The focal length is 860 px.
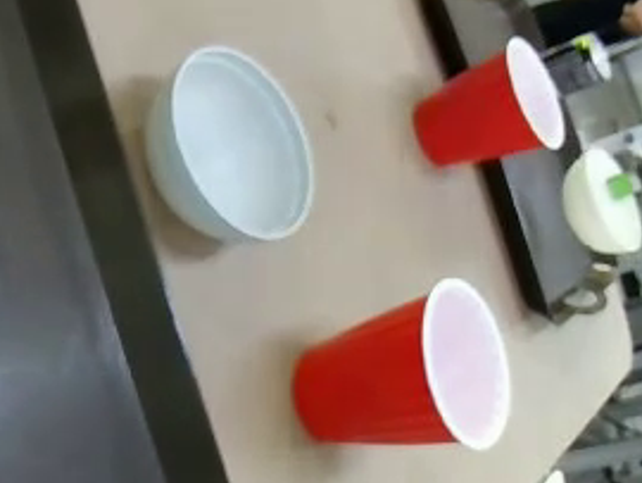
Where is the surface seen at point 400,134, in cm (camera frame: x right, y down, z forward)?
(7.0, -9.2, 74.3)

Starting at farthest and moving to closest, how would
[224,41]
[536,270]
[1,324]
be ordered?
[536,270]
[224,41]
[1,324]

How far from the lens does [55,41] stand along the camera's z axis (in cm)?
42.1

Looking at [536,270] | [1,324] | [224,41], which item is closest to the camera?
[1,324]

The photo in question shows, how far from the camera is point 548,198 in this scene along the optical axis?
92.3 centimetres

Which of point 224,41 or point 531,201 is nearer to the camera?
point 224,41

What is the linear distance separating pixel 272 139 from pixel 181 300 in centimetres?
11.7

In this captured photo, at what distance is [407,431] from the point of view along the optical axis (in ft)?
1.61

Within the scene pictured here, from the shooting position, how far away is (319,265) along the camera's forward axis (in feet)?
1.96

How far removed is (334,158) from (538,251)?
1.090 feet

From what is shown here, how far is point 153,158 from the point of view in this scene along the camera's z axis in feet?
1.49

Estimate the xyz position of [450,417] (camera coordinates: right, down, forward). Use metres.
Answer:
(0.075, 0.099, 0.482)

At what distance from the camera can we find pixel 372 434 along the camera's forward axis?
509 millimetres

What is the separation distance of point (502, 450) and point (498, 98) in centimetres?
30.7

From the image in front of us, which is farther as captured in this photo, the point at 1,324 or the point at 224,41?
the point at 224,41

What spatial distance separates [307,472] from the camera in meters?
0.53

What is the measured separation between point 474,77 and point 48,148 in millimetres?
424

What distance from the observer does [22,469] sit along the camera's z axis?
365 mm

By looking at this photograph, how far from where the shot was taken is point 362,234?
2.140 feet

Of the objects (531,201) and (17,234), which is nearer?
(17,234)

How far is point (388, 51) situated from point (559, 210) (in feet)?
0.99

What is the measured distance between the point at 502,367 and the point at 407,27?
409 millimetres

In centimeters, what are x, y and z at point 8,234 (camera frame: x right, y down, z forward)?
(-14.8, -0.4, 39.0)
